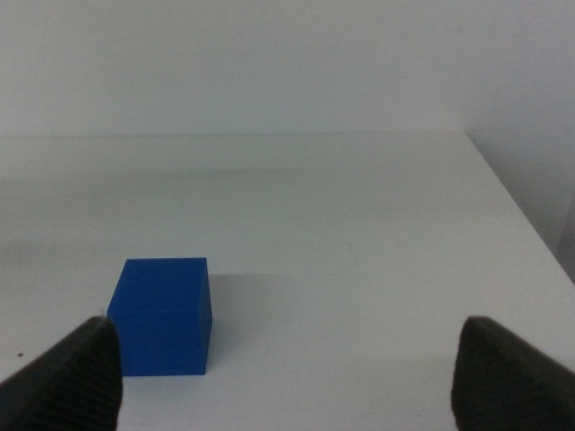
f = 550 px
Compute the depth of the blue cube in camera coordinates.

28.9 cm

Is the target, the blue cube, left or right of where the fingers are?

left

